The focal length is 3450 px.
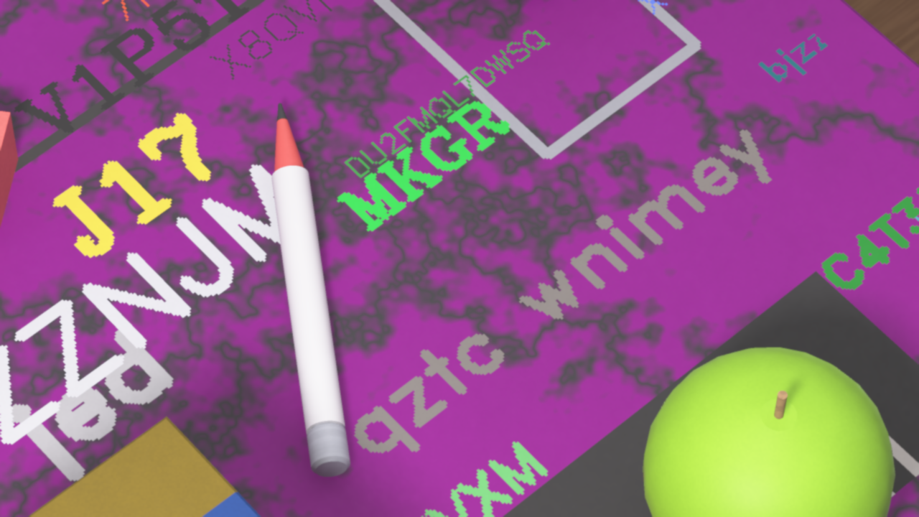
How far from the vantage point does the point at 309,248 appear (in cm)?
95.1

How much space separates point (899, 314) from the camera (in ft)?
3.13

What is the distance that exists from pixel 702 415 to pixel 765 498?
2.8 cm

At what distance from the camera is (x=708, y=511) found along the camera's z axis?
867 millimetres

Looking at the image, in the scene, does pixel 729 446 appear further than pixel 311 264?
No

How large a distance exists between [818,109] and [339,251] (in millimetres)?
145

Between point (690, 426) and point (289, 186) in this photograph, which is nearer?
point (690, 426)

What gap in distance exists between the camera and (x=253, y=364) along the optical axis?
94.3cm

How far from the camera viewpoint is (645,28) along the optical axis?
1.00 meters

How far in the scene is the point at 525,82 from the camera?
994mm

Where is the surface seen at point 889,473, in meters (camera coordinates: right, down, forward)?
(0.110, 0.055, 0.881)

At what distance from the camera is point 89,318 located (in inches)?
37.40

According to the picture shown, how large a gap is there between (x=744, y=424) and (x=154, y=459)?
0.490 ft

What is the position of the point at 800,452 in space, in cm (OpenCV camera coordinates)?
(8.5, 4.9, 86.4)

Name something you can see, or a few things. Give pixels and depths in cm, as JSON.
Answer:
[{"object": "pen", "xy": [308, 307], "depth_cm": 94.0}]

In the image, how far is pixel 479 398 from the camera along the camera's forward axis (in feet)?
3.08
